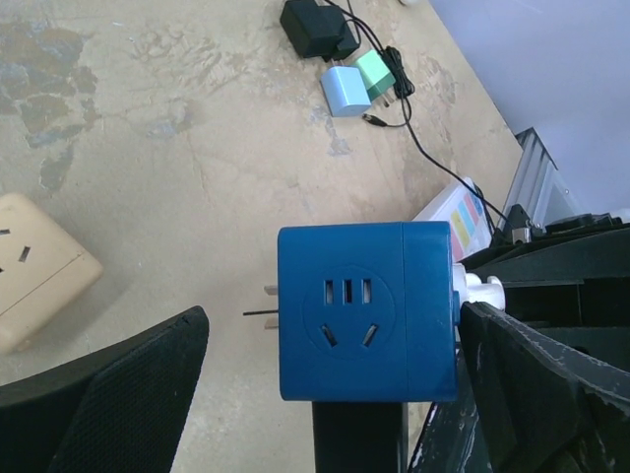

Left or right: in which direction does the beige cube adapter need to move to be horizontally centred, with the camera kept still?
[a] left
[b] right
b
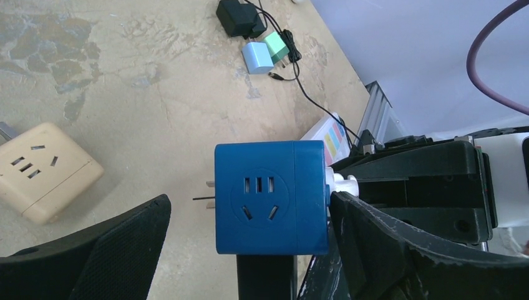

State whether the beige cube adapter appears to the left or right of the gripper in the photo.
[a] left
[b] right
a
